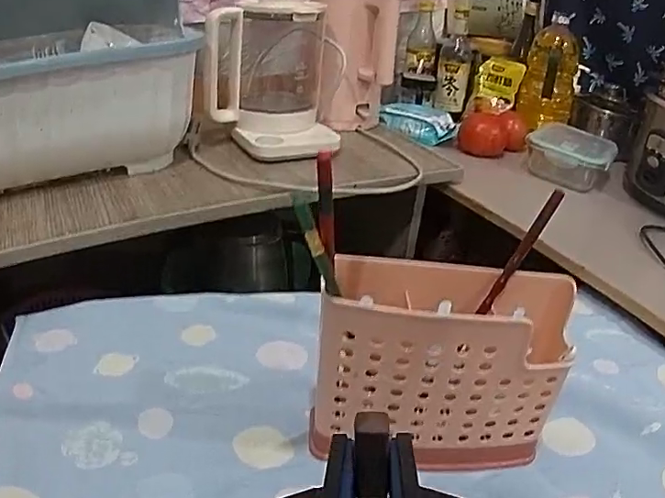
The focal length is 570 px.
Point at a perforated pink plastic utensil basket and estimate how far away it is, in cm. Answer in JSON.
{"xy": [459, 380], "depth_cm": 38.3}
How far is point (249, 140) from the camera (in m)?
0.764
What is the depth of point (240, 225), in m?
0.842
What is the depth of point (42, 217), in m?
0.570
